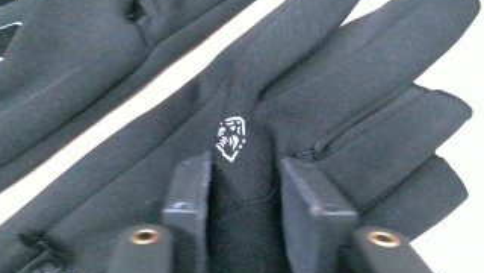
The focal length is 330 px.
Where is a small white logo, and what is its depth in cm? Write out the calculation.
Pixel: (230, 134)
Edge pixels: (229, 159), (233, 117)
Apparent span = √((233 − 229)² + (159 − 117)²) = 42 px
True span ≈ 1.3 cm
Distance = focal length × true span / apparent span = 330 × 1.3 / 42 = 10.2 cm
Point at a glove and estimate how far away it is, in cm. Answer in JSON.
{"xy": [70, 44], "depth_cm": 10.5}
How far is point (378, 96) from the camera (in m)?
0.097
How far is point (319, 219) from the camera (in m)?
0.065
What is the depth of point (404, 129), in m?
0.093
